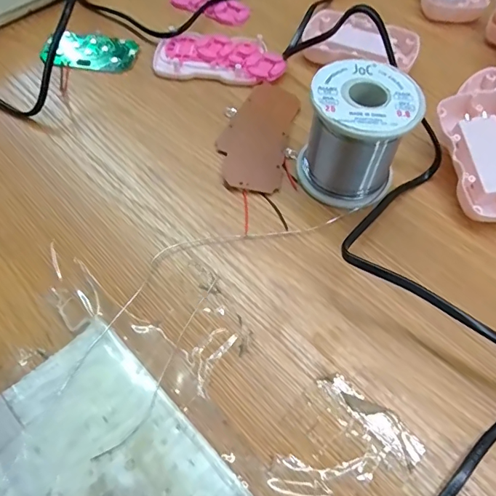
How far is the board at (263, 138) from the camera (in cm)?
31.0
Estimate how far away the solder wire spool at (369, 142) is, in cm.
26.8
